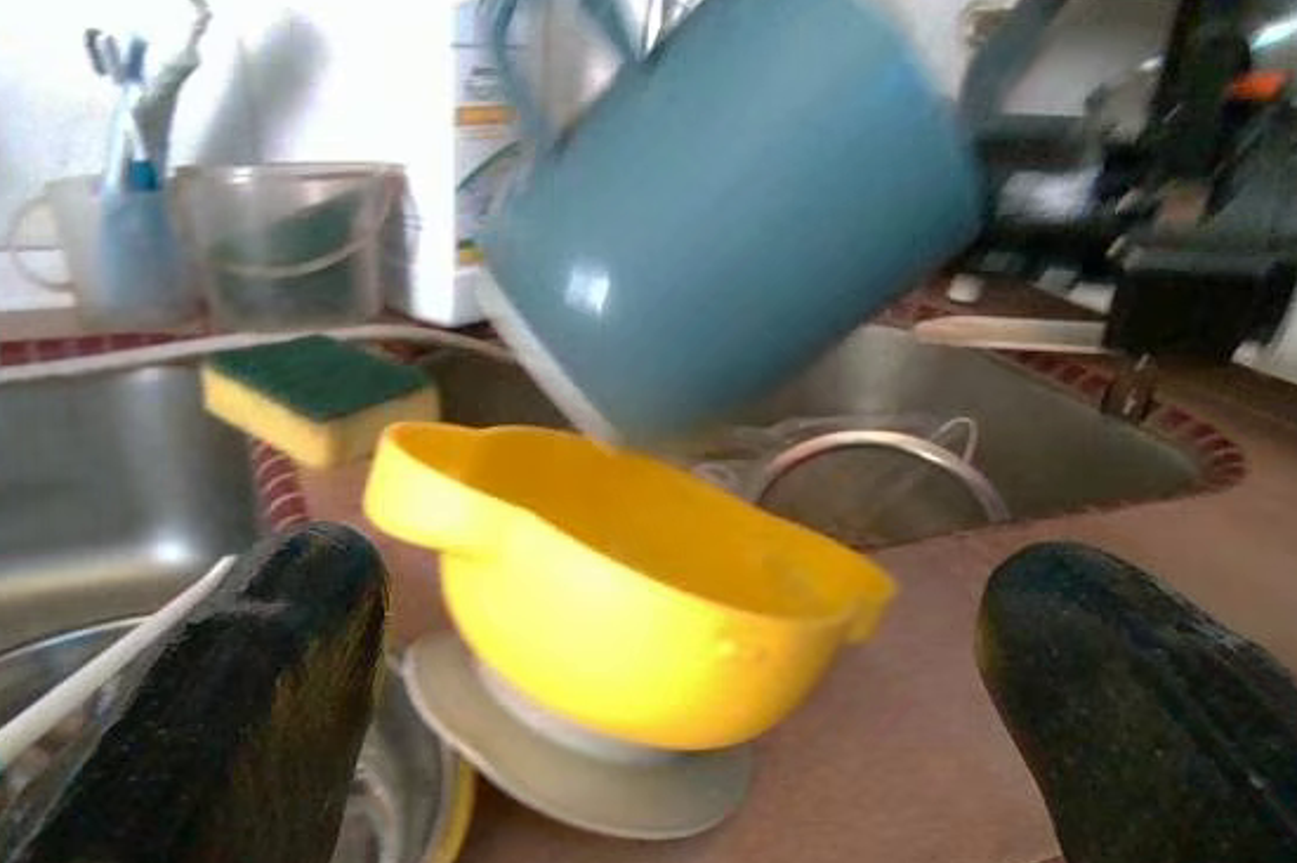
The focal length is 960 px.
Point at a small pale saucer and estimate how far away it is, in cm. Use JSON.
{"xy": [567, 765], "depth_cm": 22.2}
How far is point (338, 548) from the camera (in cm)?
9.3
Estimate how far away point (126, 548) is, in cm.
56.6
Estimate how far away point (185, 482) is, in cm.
55.0
